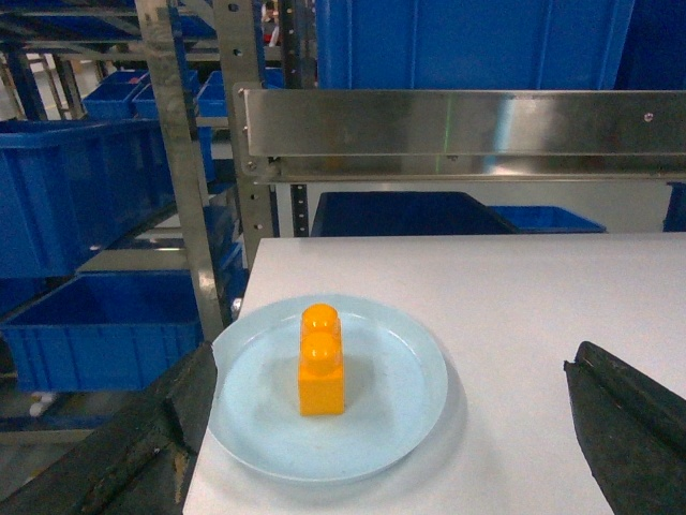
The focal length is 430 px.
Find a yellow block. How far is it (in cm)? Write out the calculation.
Pixel: (319, 369)
Edges: (321, 304), (321, 414)
Size in the image = 414 − 304 = 110 px
Physical size ≈ 7.7 cm
Depth = focal length × physical size / size in the image = 430 × 7.7 / 110 = 30.1 cm
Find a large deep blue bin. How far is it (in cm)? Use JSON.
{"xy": [79, 181], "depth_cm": 54.4}
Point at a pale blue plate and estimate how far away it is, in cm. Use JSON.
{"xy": [397, 378], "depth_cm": 33.4}
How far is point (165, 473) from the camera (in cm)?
7.9
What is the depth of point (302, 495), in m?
0.26
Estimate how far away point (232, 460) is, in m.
0.28
